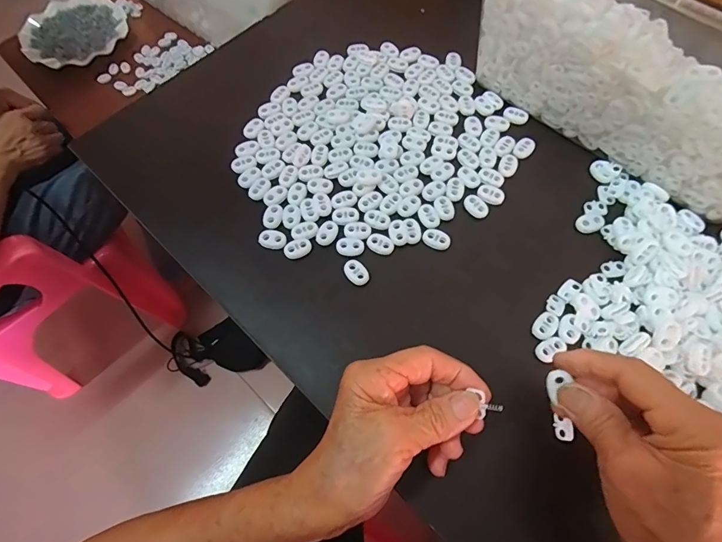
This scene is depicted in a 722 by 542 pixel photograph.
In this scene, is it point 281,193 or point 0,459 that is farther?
point 0,459

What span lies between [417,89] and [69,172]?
2.368ft

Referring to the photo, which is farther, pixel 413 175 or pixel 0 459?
pixel 0 459

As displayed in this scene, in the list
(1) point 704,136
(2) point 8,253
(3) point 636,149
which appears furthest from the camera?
(2) point 8,253

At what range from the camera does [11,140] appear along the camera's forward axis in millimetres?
602

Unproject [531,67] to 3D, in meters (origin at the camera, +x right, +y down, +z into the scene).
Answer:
(0.146, -0.173, 0.354)

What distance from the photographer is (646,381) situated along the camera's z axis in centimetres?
20.7

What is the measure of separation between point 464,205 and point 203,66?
0.312 meters

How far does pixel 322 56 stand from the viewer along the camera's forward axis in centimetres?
42.5

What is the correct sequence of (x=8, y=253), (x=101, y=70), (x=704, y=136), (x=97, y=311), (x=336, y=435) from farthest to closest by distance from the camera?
(x=97, y=311)
(x=101, y=70)
(x=8, y=253)
(x=704, y=136)
(x=336, y=435)

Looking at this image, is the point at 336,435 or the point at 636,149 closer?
the point at 336,435

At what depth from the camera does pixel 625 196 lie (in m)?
0.347

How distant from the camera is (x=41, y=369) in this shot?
942 millimetres

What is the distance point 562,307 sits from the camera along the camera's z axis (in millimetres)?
311

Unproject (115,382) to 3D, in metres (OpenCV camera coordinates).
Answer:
(-0.655, 0.299, 1.094)

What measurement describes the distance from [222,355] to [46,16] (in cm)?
78.3

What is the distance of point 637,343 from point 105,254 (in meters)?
0.915

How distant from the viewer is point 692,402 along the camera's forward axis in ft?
0.624

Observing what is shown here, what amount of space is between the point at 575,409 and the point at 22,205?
0.940m

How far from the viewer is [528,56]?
13.61 inches

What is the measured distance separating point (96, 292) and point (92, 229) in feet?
1.302

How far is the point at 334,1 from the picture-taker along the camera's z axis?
1.679ft

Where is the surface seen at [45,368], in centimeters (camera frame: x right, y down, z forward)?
(-73.5, 22.9, 95.5)
